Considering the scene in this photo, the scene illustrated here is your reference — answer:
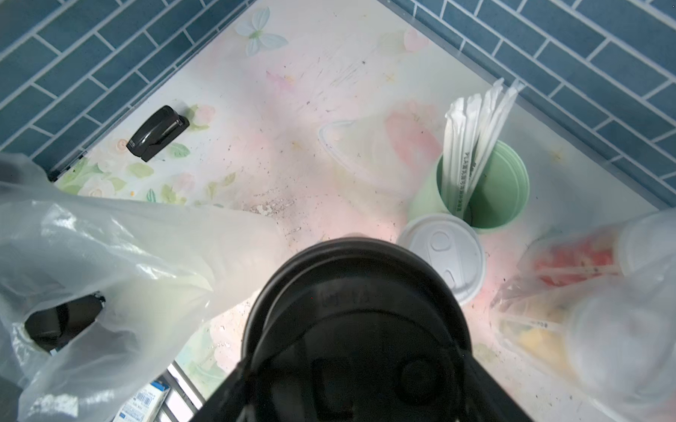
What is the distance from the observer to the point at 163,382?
39.1 centimetres

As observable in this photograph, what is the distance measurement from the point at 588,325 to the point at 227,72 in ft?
2.147

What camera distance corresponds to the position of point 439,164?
298mm

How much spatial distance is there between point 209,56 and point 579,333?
708mm

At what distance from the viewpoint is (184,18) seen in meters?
0.544

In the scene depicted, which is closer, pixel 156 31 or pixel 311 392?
pixel 311 392

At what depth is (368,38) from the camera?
527 mm

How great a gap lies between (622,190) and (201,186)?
0.746 metres

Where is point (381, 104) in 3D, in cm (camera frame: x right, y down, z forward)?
(8.6, -19.1, 49.0)

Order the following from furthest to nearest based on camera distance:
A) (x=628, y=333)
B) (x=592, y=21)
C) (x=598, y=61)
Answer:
1. (x=598, y=61)
2. (x=592, y=21)
3. (x=628, y=333)

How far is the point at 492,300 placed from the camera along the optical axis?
0.395 meters

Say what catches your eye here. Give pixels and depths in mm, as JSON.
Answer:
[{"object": "desk", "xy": [298, 83], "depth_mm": 513}, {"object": "black lid", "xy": [356, 327], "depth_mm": 80}, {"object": "white-lidded red cup", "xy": [443, 253], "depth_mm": 238}]

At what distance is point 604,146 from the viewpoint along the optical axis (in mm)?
436

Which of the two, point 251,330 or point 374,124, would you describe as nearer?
point 251,330

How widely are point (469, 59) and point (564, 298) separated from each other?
17.79 inches

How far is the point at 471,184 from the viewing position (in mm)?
331

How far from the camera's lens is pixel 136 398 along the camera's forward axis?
0.376 meters

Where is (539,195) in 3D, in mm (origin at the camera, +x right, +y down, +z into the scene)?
(354, -26, 428)
